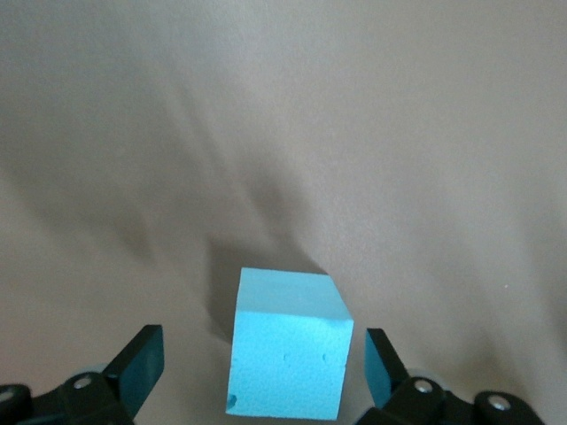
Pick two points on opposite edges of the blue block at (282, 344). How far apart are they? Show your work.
True span ~ 5.5 cm
Edges: (233, 340), (347, 351)
Apparent span = sqrt((347 - 233)**2 + (351 - 340)**2) = 115 px
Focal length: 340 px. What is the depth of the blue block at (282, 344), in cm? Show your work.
Depth = focal length * true span / apparent span = 340 * 5.5 / 115 = 16.3 cm
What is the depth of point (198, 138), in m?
0.205
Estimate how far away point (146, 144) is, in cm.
20.3
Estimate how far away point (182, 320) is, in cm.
22.6
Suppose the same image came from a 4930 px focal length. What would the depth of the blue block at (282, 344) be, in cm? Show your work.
Depth = focal length * true span / apparent span = 4930 * 5.5 / 115 = 235.8 cm
